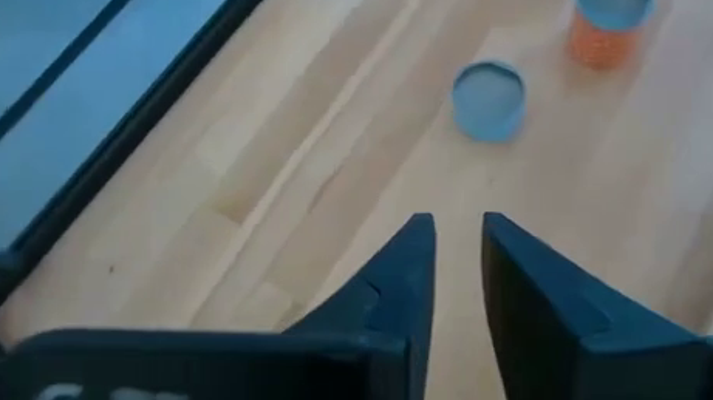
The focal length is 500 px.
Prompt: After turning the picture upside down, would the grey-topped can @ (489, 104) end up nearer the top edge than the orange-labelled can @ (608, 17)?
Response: Yes

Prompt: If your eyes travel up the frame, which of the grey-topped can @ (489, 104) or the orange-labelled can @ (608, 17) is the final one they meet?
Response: The orange-labelled can

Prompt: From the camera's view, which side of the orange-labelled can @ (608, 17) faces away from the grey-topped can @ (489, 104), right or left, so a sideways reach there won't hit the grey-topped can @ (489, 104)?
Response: Right

